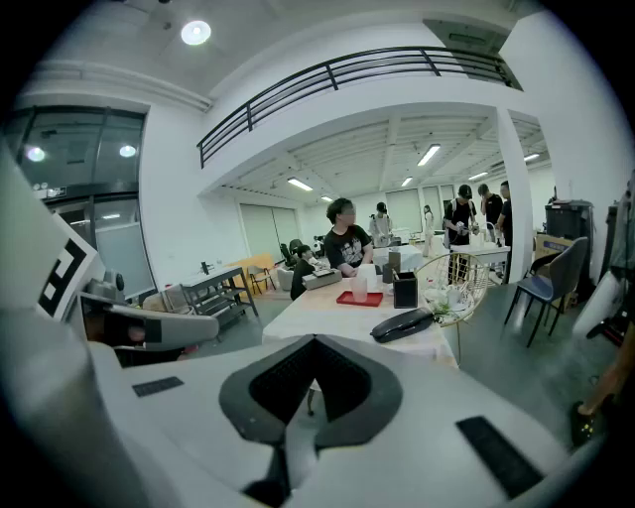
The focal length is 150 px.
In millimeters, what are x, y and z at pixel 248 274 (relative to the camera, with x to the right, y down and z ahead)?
(-1652, 412, 3365)

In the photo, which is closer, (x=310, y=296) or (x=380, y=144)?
(x=310, y=296)

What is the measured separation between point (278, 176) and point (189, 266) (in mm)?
2685

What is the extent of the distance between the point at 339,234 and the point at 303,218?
13.648 ft

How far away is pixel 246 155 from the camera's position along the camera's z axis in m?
1.875

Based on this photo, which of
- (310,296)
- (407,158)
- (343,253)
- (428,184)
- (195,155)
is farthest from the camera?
(428,184)

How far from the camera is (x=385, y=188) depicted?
482.5cm

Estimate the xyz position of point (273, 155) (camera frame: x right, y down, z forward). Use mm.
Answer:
(-691, -1575, 2009)

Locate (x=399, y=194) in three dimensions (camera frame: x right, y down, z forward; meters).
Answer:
(2.879, -2.202, 4.713)

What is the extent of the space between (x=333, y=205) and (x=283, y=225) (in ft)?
13.167

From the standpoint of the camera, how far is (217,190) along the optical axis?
9.275 feet

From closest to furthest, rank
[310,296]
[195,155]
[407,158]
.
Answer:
[310,296], [195,155], [407,158]

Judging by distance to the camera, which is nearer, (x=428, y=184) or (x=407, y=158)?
(x=407, y=158)

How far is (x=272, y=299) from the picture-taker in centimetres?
290.6

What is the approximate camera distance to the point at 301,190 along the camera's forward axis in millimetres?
4475

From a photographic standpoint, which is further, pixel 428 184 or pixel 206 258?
pixel 428 184

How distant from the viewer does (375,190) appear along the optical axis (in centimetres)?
486.0

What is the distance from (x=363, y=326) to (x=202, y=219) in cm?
336.8

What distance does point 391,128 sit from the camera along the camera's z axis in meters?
1.827

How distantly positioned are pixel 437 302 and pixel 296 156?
3079mm

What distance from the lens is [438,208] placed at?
4.445 meters

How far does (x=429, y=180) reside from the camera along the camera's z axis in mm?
4383

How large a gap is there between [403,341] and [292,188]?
4551mm
